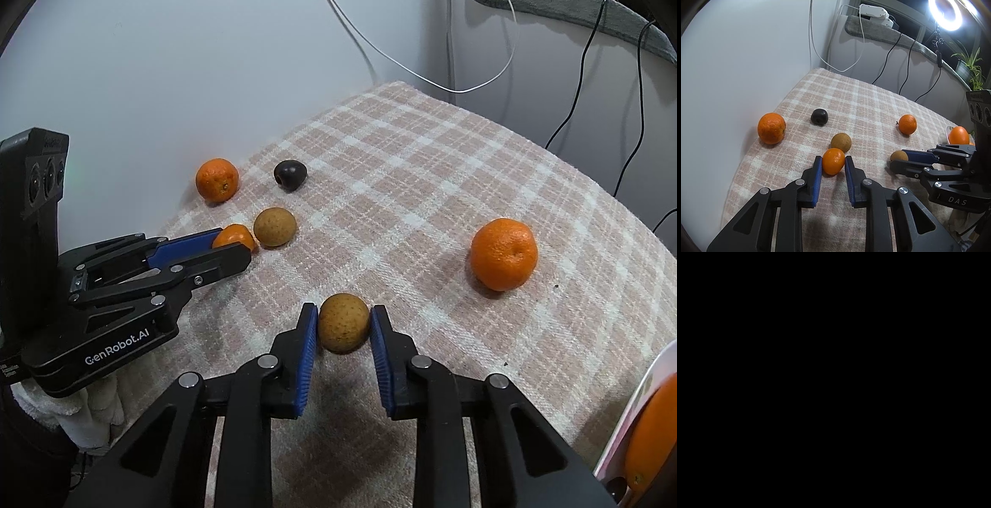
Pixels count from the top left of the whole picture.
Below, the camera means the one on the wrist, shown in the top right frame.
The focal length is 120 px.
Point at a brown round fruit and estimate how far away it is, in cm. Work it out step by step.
Position in the image: (841, 142)
Edges: (832, 138), (851, 145)
Apparent span = √((851 - 832)² + (145 - 138)²) = 20 px
Physical span ≈ 2.5 cm
Distance = focal length × physical span / apparent span = 120 × 2.5 / 20 = 15.0 cm
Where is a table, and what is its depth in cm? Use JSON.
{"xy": [874, 100], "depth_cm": 24.3}
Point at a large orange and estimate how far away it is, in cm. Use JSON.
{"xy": [771, 128], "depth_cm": 11.9}
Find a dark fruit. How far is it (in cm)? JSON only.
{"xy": [819, 117], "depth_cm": 16.3}
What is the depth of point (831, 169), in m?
0.118
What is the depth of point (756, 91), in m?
0.118
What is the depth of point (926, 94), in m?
0.419
